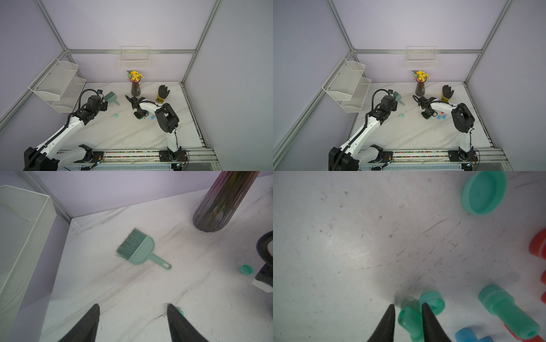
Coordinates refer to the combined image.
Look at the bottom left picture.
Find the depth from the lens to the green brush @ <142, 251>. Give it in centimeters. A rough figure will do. 34 centimeters
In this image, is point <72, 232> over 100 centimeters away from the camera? No
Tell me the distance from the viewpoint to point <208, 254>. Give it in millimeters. 306 millimeters
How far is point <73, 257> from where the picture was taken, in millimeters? 396 millimeters
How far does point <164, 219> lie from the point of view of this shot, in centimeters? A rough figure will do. 40 centimeters
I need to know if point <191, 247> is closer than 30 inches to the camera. Yes
